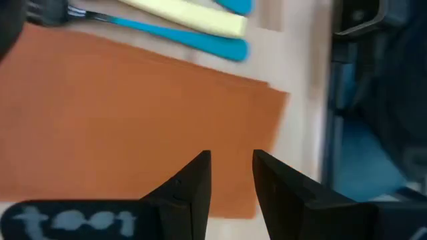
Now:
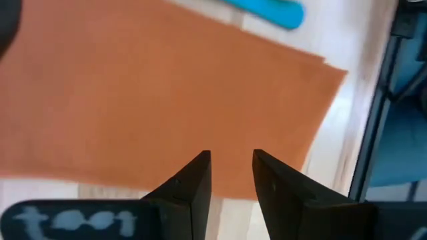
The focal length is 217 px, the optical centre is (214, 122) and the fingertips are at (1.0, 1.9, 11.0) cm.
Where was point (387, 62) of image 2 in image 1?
[332, 84]
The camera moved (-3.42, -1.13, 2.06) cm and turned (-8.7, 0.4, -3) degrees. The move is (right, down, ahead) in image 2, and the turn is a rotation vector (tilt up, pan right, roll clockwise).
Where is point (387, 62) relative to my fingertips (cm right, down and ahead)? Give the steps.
Same point in image 1: (332, 84)
Lens distortion: small
Without the rotation = (332, 84) rotated by (8.7, -0.4, 3) degrees = (337, 56)
Parallax in x = 337 − 387 = -50 px
Pixels from centre = 337 − 214 = 123 px
Depth = (focal length × move right − pixels from centre × move ahead) ÷ parallax = (217 × (-3.42) − 123 × 2.06) ÷ (-50) = (-742.14 − 253.38) ÷ (-50) = -995.52 ÷ (-50) = 19.9 cm
Right of the camera ≈ 16.1 cm
Down from the camera ≈ -5.6 cm
Offset = (right, down, depth) − fingertips = (16.1, -5.6, 19.9) − (1.0, 1.9, 11.0) = (15.1, -7.5, 8.9) cm
Between the fingers? no
